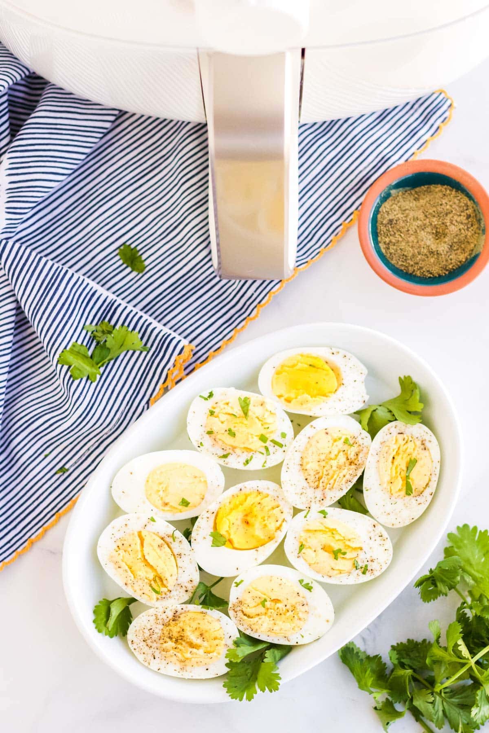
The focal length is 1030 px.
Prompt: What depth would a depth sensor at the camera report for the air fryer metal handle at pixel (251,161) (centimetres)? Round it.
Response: 42 centimetres.

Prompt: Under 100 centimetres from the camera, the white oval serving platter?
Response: Yes.

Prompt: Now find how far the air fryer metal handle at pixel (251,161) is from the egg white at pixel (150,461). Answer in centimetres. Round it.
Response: 19 centimetres.

